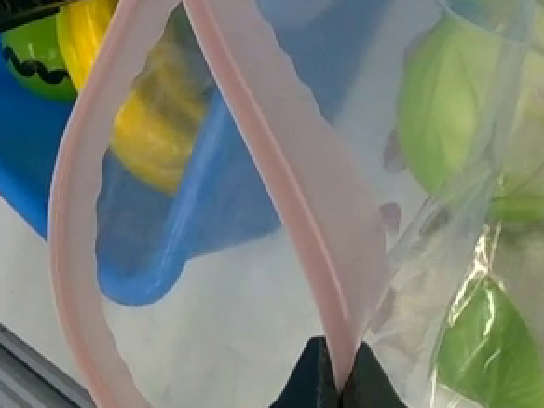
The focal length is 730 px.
Of point x=6, y=241 and point x=58, y=58, which sits deeper in the scene? Tell me briefly. Of point x=6, y=241 and point x=58, y=58, the one farther from the camera is point x=6, y=241.
From the camera's point of view, which is nearer: point x=73, y=75 or point x=12, y=250? Tell me briefly. Of point x=73, y=75 and point x=12, y=250, nearest the camera position is point x=73, y=75.
Judging from the image, how far is point x=6, y=241 from point x=53, y=142? Tell me briefly. The Euclidean distance from point x=6, y=241 to point x=53, y=142 measures 20.8 cm.
Estimate how far point x=73, y=75 lies from point x=12, y=250 in the physical scene. Tell me briefly. The vector from point x=12, y=250 to point x=73, y=75 has a length of 26.9 cm.
Tell me which of point x=485, y=62 and point x=53, y=142 is more distant from the lens. Tell me briefly. Of point x=485, y=62 and point x=53, y=142, the one sitting further away is point x=53, y=142.
Checking: how far is point x=457, y=228 from point x=58, y=58? Tell me briefly. The Euclidean distance from point x=457, y=228 to point x=58, y=58 measures 35.9 cm.
